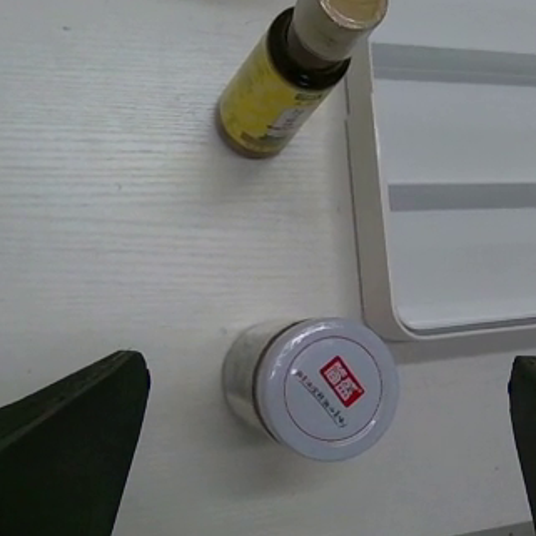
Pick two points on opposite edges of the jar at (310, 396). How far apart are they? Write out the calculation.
Real size: about 5.7 cm
Edges: (310, 319), (310, 458)
Size in pixels = 458 - 319 = 139 px
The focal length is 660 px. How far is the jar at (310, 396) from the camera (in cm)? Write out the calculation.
Depth = focal length * real size / size in pixels = 660 * 5.7 / 139 = 27.1 cm
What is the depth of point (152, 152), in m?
0.346
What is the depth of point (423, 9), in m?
0.409
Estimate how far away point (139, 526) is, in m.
0.335
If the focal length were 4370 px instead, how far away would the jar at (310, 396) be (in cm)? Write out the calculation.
Depth = focal length * real size / size in pixels = 4370 * 5.7 / 139 = 179.2 cm
